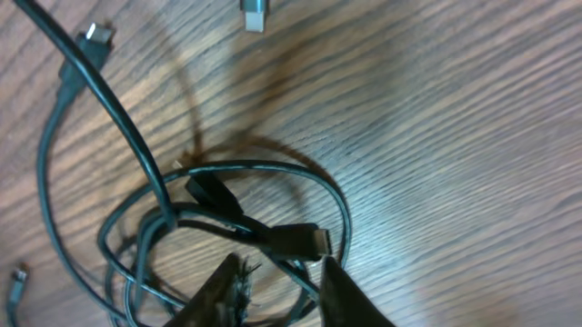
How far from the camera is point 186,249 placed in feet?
0.602

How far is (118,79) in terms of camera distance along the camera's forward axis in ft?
0.442

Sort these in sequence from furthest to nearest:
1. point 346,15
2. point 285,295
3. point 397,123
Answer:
point 285,295
point 397,123
point 346,15

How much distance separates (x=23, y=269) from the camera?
19.8 centimetres

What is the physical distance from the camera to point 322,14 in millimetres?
119

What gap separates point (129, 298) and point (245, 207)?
0.110 meters

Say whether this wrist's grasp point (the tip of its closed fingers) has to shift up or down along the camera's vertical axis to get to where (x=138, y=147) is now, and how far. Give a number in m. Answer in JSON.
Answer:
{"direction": "up", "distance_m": 0.040}

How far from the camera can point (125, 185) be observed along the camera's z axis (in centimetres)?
16.2

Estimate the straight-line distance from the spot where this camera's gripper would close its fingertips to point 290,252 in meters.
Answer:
0.006

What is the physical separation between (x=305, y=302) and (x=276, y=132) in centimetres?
11.8

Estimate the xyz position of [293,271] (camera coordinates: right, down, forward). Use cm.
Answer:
(0.2, 5.0, 13.6)

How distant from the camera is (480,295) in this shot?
0.194 metres

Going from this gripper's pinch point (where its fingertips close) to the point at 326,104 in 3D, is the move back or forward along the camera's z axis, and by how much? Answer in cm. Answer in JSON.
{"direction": "forward", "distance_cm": 4.2}

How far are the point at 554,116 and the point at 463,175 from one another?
46 millimetres

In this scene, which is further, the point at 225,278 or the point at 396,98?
the point at 396,98

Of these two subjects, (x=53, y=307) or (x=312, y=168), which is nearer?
(x=312, y=168)

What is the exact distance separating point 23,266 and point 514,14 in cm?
30.9

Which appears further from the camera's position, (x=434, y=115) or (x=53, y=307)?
(x=53, y=307)

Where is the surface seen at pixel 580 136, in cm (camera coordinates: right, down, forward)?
(13.9, -1.2, 13.9)

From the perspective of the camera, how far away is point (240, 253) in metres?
0.184

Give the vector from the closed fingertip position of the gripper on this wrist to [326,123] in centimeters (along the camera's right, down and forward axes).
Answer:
(1.8, -5.3, 4.6)

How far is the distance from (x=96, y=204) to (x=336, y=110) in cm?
14.6

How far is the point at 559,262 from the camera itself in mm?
177

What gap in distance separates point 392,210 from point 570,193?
92mm

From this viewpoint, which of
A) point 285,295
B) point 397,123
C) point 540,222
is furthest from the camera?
point 285,295

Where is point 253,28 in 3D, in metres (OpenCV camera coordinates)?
(-0.014, -0.055, 0.120)

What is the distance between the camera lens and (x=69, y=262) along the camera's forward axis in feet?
0.627
